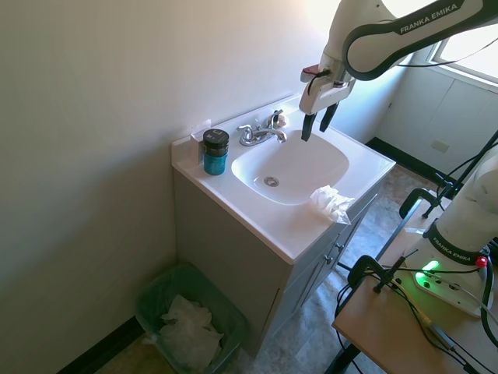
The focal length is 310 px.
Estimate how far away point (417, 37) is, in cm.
52.5
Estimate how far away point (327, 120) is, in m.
0.865
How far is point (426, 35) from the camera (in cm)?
51.8
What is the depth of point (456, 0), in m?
0.481
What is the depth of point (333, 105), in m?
0.833
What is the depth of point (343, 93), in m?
0.810
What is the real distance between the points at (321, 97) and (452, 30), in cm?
28.4
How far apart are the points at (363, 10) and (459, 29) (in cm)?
19.6
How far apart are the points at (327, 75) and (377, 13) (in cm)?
15.1
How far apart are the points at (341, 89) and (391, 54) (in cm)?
23.7
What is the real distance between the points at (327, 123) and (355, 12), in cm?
29.9
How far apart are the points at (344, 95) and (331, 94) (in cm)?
7.6
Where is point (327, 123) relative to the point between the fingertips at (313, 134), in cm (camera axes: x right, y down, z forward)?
3.8, -3.1, 0.3
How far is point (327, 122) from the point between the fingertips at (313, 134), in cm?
5.1
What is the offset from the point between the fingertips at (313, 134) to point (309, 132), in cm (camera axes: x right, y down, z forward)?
-2.4, 0.5, -5.5
